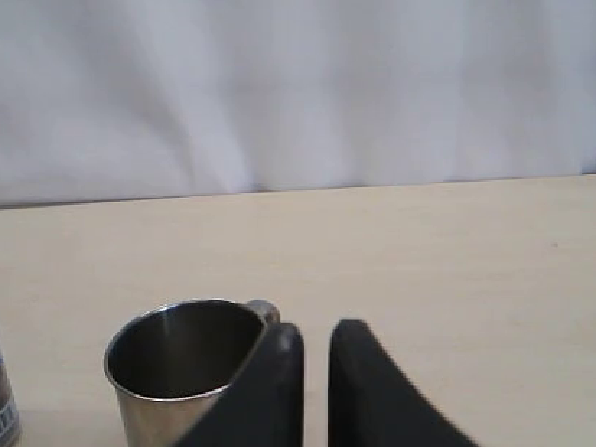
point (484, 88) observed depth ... 62.6cm
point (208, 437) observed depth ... 7.9cm
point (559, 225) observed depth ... 60.4cm
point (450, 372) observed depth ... 44.3cm
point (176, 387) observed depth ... 40.6cm
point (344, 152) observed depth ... 67.2cm
